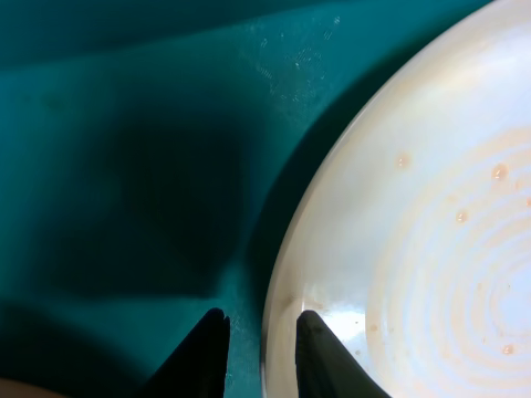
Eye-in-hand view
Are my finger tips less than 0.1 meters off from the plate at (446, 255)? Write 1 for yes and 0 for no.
1
